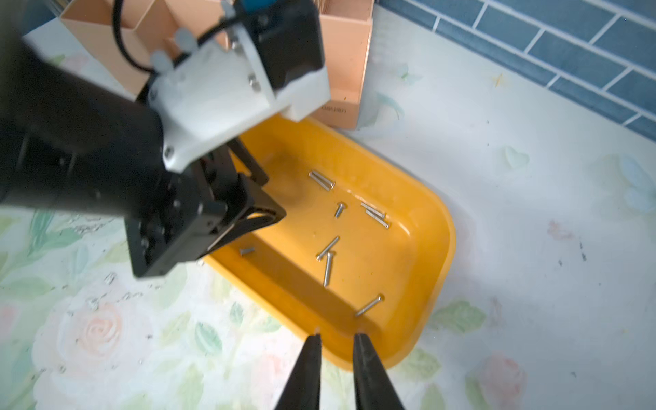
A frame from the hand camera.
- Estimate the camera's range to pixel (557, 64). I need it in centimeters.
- Looks like 36.9 centimeters.
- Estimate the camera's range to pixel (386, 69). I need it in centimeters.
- Looks like 38.5 centimeters.
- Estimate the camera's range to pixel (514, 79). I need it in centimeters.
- Looks like 39.4 centimeters.
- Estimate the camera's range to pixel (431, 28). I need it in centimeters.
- Looks like 44.5 centimeters.
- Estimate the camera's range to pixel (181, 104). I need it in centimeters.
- Looks like 10.3 centimeters.
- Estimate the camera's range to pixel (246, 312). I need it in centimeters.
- Looks like 24.2 centimeters.
